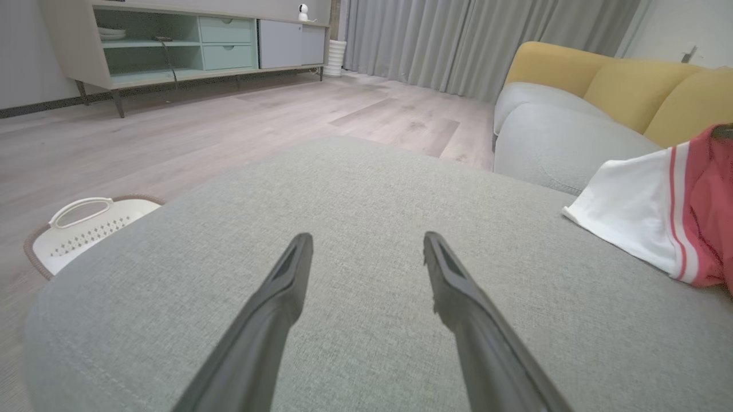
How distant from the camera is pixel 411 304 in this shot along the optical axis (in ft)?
0.673

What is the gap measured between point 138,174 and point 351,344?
115.2 centimetres

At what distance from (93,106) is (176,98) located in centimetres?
42.4

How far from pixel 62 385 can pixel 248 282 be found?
0.444 ft

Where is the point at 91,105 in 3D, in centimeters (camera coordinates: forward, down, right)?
(143.9, -62.1, -149.5)

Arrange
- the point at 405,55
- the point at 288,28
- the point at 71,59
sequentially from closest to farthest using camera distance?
the point at 71,59 → the point at 288,28 → the point at 405,55

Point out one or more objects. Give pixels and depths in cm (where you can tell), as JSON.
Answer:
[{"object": "long sideboard", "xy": [172, 46]}, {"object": "grey sofa", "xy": [550, 137], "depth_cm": 79.3}]

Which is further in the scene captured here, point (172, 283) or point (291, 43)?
point (291, 43)

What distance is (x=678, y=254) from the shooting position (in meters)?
0.257

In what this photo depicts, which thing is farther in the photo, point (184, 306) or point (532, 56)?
point (532, 56)

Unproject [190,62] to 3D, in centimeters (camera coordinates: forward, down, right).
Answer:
(163.6, -94.8, -106.3)

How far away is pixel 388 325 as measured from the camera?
0.191 metres

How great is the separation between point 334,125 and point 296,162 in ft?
4.687

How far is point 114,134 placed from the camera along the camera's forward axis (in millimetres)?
1193

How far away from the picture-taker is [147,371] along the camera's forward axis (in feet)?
0.539

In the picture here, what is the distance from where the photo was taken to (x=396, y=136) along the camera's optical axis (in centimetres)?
171.6

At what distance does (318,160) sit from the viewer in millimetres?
401

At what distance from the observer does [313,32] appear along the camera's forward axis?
2440 millimetres
